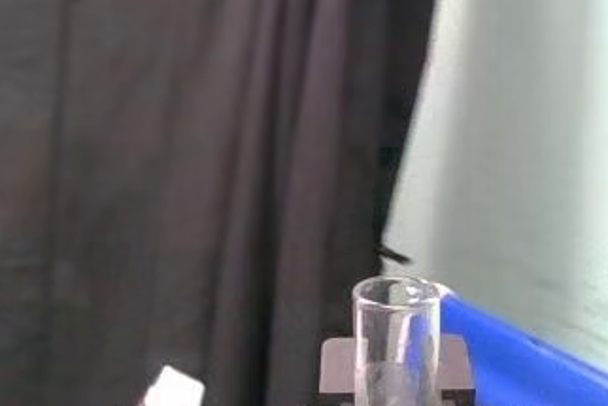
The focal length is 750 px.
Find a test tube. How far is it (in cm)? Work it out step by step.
Location: (399, 403)
Endpoints: (355, 395), (438, 393)
Size in pixels = √((438 − 355)² + (395 − 393)²) = 83 px
True size ≈ 1.6 cm
Distance = focal length × true size / size in pixels = 750 × 1.6 / 83 = 14.5 cm
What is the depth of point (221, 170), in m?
1.200
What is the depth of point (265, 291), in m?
1.118
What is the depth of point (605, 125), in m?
1.034
